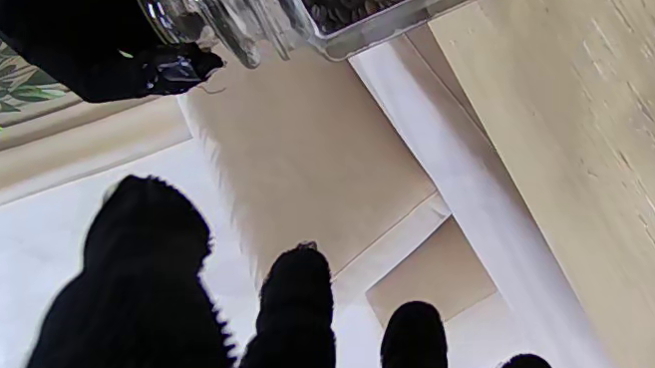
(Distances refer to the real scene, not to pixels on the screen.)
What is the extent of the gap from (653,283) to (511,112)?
0.188m

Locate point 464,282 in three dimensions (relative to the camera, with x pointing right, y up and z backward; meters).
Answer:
(0.135, -0.097, -0.523)

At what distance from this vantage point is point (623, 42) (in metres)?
0.234

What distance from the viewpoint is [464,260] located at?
53.3 centimetres

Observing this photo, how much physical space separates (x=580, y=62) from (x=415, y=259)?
29.9 cm

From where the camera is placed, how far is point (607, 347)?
0.470 m

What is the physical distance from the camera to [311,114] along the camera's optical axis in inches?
25.65

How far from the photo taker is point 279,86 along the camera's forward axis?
68.0cm

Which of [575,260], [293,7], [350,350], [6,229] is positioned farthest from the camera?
[6,229]

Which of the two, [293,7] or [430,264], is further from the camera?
[430,264]

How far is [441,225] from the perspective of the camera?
554 mm

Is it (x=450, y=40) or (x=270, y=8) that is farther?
(x=450, y=40)

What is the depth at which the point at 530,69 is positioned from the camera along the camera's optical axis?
1.208ft

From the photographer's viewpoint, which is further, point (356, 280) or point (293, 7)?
point (356, 280)

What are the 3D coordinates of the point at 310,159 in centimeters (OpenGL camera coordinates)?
(-1.6, 2.9, -62.4)

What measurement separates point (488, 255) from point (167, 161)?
0.376 metres

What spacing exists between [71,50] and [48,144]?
46.7 cm

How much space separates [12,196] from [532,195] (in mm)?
564

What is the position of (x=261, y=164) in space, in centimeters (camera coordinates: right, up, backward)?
(-7.0, 2.3, -63.4)

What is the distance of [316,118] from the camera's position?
0.647m

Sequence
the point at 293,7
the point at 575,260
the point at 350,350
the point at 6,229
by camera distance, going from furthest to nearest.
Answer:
the point at 6,229 > the point at 350,350 > the point at 575,260 > the point at 293,7

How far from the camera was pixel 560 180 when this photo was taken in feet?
1.342

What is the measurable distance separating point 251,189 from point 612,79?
429 mm
